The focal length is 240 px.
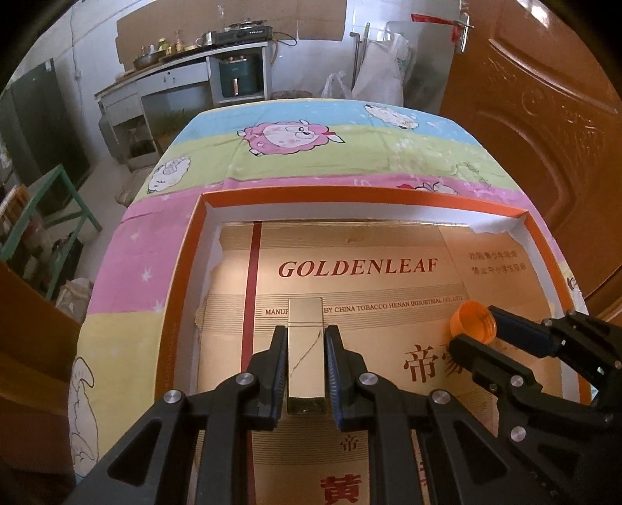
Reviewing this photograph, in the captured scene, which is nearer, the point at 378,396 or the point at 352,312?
the point at 378,396

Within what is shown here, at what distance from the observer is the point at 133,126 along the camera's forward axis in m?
1.120

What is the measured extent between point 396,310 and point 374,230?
65 millimetres

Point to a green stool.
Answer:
(72,188)

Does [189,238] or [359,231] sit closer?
[189,238]

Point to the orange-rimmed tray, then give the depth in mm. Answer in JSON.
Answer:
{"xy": [183, 272], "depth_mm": 123}

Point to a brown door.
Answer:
(544,117)

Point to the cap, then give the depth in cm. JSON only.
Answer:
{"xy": [472, 321], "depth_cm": 11.7}

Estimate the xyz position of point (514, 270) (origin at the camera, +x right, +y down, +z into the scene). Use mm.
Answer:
(182, -1, 154)

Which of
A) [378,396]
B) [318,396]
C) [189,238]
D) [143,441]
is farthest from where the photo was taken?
[189,238]

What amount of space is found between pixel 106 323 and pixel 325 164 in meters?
0.245

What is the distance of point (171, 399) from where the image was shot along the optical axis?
0.062 m

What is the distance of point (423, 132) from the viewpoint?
303 millimetres

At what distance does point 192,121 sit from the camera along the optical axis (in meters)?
0.325

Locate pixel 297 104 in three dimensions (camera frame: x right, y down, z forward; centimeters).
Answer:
(-1.9, -29.0, 33.9)

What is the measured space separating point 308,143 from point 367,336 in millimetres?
228

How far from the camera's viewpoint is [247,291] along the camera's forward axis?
0.143 metres

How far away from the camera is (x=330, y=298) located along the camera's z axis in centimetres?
14.2

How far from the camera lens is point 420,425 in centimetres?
6.2

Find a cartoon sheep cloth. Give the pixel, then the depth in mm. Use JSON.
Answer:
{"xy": [294, 148], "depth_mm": 246}

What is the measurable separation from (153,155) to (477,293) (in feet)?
6.411

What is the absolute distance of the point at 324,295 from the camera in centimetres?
14.3

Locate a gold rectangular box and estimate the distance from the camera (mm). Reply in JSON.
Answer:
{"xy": [305, 350], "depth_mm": 105}
